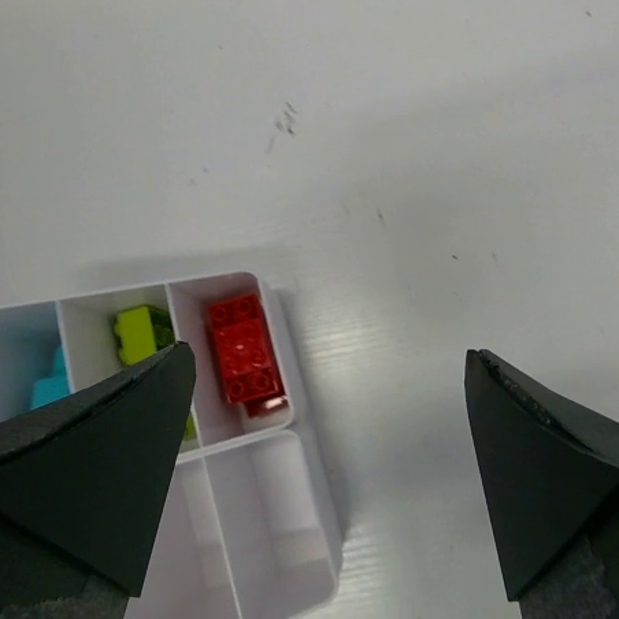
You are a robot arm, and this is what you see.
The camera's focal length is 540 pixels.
**Question:** In the picture, if the yellow-green brick near 143,332 slid a little to the left, would the sideways gap between the yellow-green brick near 143,332 and the red brick near 245,351 widen?
**Answer:** yes

**Question:** After rotating this photo by 180 degrees, is the red brick near 245,351 to the right or left of the yellow-green brick near 143,332?
**Answer:** left

